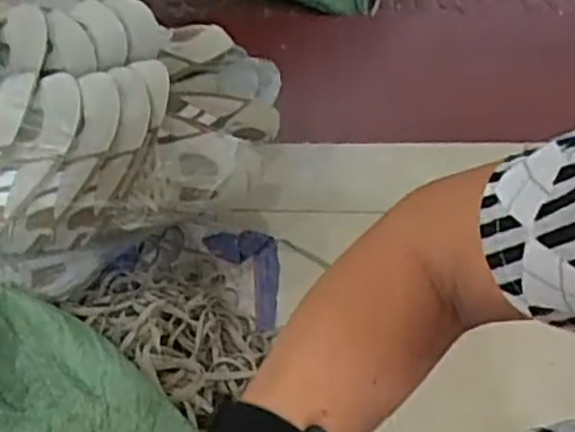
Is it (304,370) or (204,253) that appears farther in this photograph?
(204,253)

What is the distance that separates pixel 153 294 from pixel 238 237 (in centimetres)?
17.3

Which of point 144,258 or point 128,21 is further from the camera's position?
point 144,258

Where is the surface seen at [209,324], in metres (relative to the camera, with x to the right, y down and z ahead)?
(-0.094, 0.131, 0.882)

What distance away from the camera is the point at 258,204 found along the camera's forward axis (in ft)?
3.58

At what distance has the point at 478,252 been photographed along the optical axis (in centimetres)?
31.9

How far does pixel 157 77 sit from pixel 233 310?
321 mm

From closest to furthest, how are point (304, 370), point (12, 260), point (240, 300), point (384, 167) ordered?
point (304, 370), point (12, 260), point (240, 300), point (384, 167)

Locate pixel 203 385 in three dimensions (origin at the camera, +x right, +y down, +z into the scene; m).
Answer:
(-0.094, 0.188, 0.815)

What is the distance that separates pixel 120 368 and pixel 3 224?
0.20 metres

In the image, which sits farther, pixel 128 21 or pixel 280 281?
pixel 280 281

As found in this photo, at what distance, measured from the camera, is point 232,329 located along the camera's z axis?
2.958ft

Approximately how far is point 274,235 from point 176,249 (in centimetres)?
14.5

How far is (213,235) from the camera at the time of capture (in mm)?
1023

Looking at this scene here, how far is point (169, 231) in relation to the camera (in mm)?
1013

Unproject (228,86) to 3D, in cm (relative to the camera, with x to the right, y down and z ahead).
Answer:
(-8.5, -18.6, 105.6)

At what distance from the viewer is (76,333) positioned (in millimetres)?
766

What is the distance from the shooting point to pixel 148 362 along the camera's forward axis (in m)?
0.79

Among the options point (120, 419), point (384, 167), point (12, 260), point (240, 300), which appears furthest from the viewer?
point (384, 167)

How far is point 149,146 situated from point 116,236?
0.14 metres

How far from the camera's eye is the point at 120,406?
73.1 centimetres

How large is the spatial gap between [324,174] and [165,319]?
0.37 meters

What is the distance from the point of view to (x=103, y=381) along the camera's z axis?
737 mm
